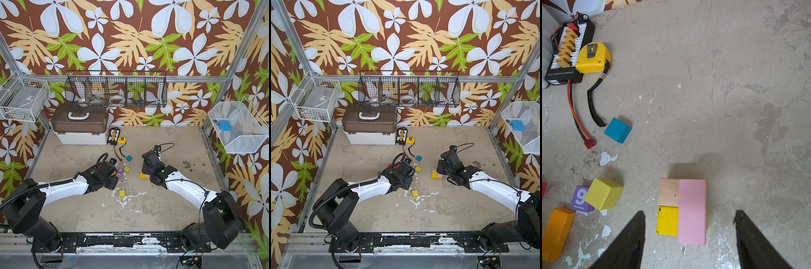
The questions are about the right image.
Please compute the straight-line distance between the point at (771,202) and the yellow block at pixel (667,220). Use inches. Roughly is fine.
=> 5
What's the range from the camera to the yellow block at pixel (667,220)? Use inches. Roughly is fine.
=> 7
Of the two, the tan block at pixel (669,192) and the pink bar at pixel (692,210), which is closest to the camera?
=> pink bar
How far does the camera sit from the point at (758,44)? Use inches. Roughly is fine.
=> 10
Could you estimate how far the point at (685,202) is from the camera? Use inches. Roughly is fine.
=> 6
